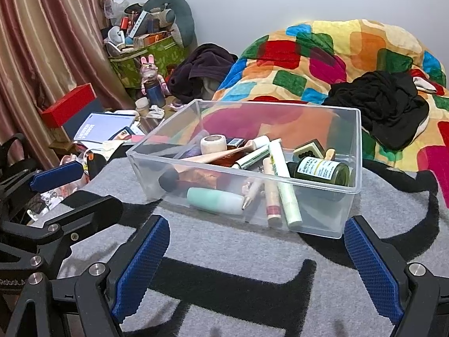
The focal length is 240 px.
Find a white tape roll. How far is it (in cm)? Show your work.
Position in the image: (214, 143)
Endpoints: (200, 146), (226, 141)
Apparent size = sqrt((226 - 200)^2 + (146 - 141)^2) = 26 px
Real size ≈ 3.8 cm
Depth = focal length * real size / apparent size = 240 * 3.8 / 26 = 35.1 cm
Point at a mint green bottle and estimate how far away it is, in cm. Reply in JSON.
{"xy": [215, 200], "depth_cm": 25.1}
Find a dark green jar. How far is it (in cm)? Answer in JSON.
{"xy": [321, 170], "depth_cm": 24.4}
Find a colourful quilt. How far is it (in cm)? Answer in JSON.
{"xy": [339, 51], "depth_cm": 77.8}
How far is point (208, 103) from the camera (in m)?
0.37
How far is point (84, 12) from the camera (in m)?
1.32
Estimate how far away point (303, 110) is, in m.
0.32
